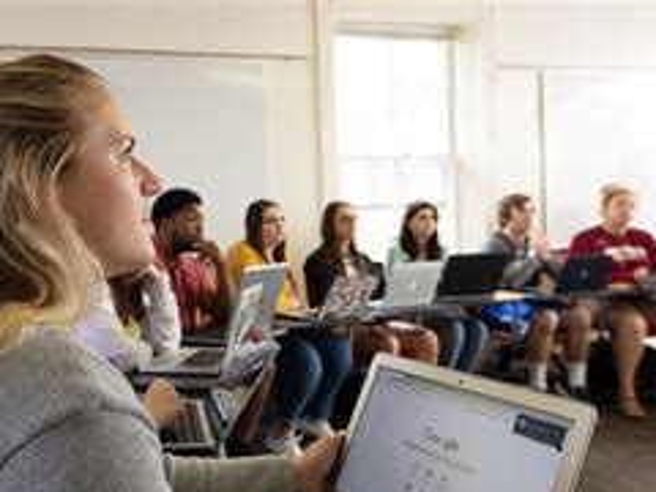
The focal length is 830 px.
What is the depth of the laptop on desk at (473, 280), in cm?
402.3
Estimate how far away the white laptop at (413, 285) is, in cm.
379.9
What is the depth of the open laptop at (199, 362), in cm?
240.2
